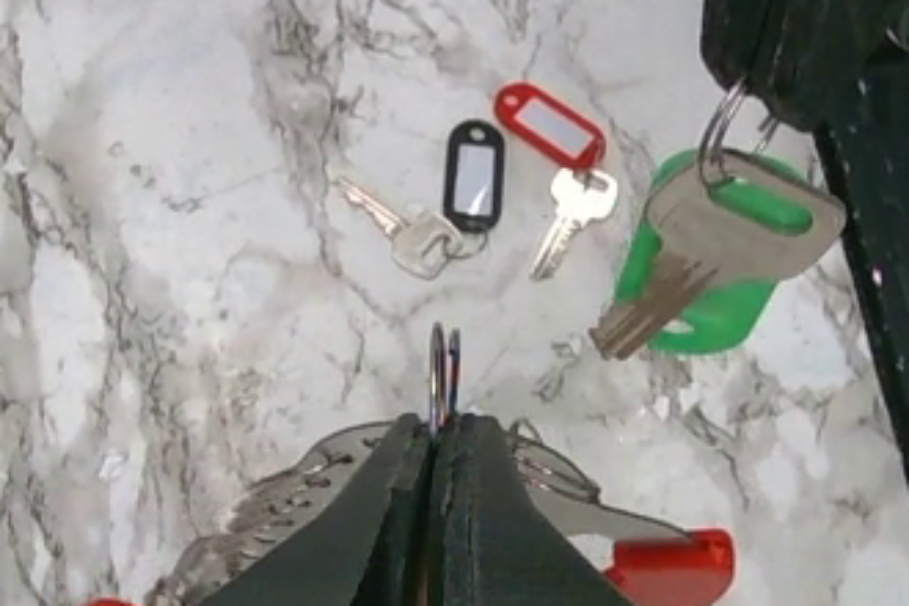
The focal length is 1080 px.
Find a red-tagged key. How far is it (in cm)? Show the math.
Position in the image: (549, 130)
Edges: (497, 92), (601, 159)
Apparent span = sqrt((601 - 497)^2 + (159 - 92)^2) = 124 px
Real span: about 4.9 cm
Distance = focal length * real span / apparent span = 1080 * 4.9 / 124 = 42.7 cm
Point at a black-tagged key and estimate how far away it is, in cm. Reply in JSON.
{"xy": [475, 174], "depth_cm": 41.1}
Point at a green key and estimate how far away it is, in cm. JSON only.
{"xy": [717, 257], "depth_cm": 14.7}
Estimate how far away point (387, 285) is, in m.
0.394
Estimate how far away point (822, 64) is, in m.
0.121
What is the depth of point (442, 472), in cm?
11.9
